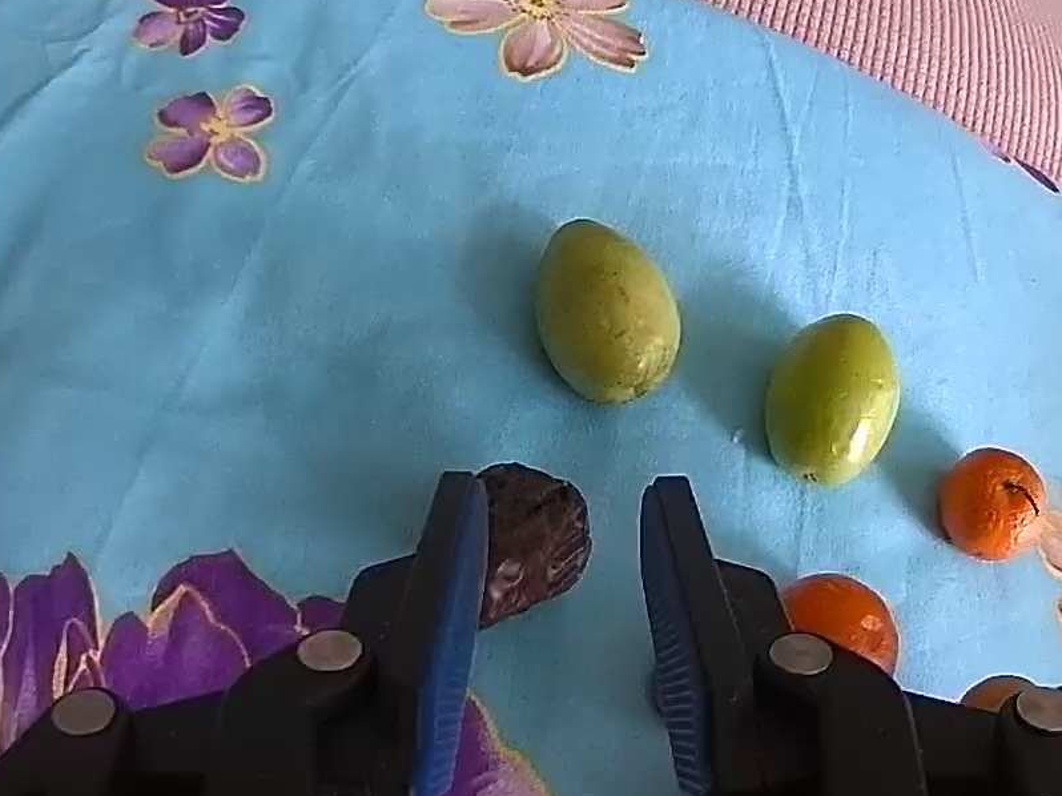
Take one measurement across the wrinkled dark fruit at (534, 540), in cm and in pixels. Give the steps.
True span ≈ 3.1 cm
Endpoints: (534, 468), (535, 604)
Span in the image = √((535 - 534)² + (604 - 468)²) = 136 px
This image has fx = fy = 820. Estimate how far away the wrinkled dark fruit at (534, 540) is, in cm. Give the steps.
Depth = focal length · true span / span in the image = 820 · 3.1 / 136 = 18.7 cm
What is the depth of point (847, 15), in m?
0.414
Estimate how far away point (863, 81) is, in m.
0.350
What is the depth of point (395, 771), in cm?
6.3
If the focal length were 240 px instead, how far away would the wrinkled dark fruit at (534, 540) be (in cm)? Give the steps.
Depth = focal length · true span / span in the image = 240 · 3.1 / 136 = 5.5 cm
